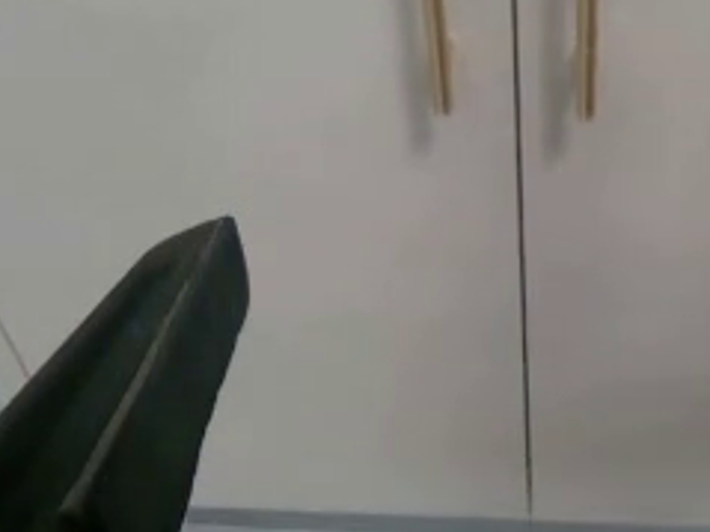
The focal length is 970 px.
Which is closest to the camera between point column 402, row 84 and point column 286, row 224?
Going with point column 402, row 84.
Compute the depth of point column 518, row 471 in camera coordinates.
The depth is 85.7 cm.
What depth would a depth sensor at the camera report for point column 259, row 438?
87.7 cm.
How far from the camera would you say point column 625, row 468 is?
The camera is 82.8 cm from point column 625, row 468.
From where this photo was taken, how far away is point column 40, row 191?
The depth is 71.7 cm.
